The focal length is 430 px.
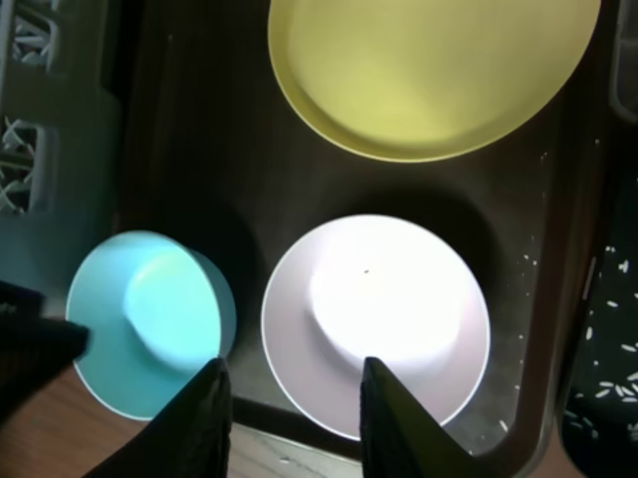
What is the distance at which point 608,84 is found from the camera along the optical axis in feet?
0.795

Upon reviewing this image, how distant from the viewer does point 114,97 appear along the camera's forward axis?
0.318 metres

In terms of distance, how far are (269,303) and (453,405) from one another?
116 mm

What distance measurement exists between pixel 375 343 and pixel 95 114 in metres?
0.254

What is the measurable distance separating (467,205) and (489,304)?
0.060m

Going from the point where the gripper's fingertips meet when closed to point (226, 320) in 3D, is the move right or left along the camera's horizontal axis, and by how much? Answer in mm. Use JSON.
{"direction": "left", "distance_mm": 52}

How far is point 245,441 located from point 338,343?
0.328ft

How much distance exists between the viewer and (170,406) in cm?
7.0

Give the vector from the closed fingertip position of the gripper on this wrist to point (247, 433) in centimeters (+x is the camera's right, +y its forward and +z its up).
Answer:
(-4.3, 20.3, -10.2)

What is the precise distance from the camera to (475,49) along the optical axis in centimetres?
26.1

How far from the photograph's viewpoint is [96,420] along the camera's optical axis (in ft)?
1.089

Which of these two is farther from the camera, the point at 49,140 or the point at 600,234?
the point at 49,140

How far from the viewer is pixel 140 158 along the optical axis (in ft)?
1.058

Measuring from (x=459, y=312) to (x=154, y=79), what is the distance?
0.893 ft

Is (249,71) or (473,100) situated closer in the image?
(473,100)

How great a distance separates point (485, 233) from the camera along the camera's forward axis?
0.852ft

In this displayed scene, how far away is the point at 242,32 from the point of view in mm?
304

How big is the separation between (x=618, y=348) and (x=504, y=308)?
0.193ft

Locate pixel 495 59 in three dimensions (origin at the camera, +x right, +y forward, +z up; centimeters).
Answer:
(10.2, 25.7, 10.5)

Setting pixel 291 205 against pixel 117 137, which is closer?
pixel 291 205

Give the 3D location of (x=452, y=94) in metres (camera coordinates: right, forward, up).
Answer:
(0.080, 0.264, 0.087)

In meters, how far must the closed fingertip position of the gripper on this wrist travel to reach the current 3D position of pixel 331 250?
0.174

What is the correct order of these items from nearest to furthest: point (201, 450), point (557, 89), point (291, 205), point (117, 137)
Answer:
point (201, 450), point (557, 89), point (291, 205), point (117, 137)

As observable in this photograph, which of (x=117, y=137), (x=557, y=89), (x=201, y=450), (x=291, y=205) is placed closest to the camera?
(x=201, y=450)

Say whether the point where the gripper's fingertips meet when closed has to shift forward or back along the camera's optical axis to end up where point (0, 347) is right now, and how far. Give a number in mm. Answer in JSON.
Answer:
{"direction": "forward", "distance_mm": 62}

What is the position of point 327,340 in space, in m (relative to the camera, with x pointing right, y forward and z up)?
(0.005, 0.281, -0.066)

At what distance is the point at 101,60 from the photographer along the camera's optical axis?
11.93 inches
